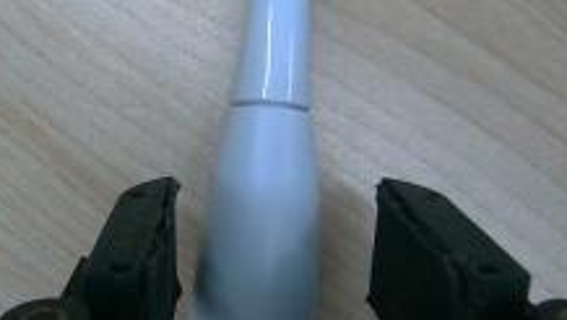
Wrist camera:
Query: Along the viewing direction, how far away is the spot @ column 263, row 175? Roughly is fine. Write numbers in words.
Result: Ten centimetres.
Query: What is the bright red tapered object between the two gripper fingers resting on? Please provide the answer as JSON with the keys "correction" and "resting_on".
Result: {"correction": "The tapered object is pale blue-grey, not bright red.", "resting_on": "a light wood-look surface"}
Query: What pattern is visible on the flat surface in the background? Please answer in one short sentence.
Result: The surface shows a streaky wood-grain pattern running diagonally.
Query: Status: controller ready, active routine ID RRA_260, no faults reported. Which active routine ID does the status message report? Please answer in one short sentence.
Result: The active routine ID is RRA_260.
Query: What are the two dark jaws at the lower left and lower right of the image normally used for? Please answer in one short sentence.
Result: They are normally used for grasping and holding objects.
